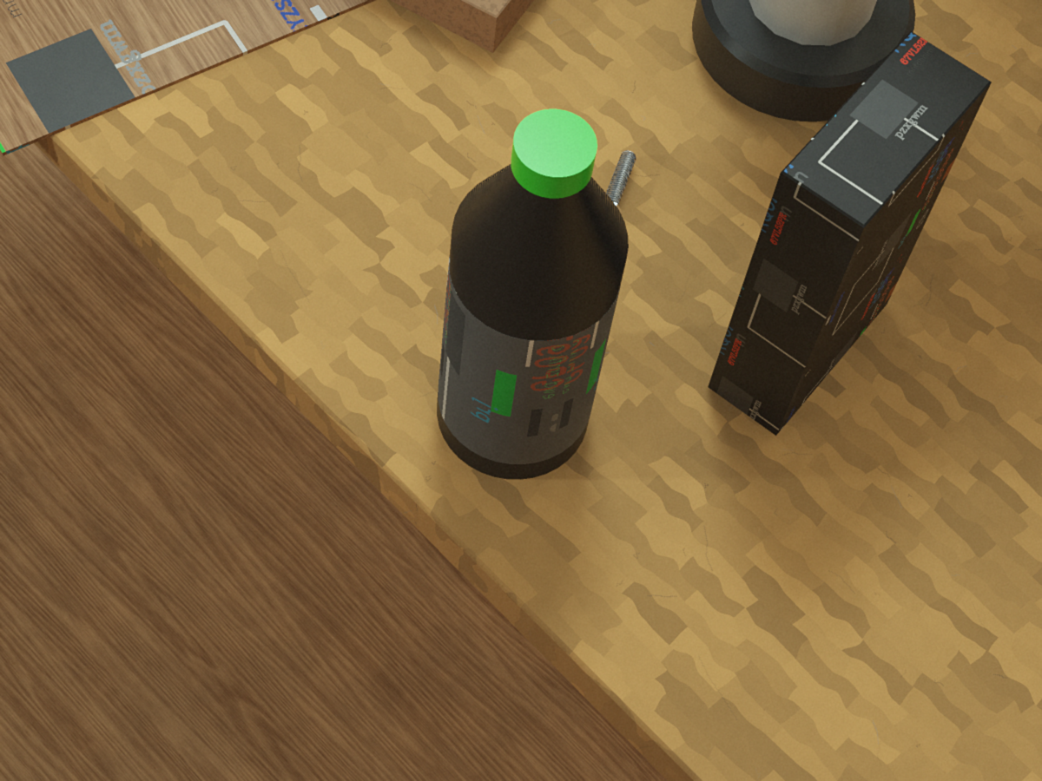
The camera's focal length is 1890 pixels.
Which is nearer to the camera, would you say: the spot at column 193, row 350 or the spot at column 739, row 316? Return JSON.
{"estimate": "spot at column 739, row 316"}

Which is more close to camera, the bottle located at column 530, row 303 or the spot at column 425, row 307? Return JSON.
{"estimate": "bottle located at column 530, row 303"}

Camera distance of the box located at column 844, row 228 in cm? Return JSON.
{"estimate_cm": 71.4}

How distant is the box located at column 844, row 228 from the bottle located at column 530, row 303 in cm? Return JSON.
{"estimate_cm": 12.2}

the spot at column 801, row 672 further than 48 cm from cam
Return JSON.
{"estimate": true}

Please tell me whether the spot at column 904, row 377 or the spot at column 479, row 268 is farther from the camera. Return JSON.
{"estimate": "spot at column 904, row 377"}

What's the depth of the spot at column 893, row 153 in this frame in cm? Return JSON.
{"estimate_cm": 72.4}

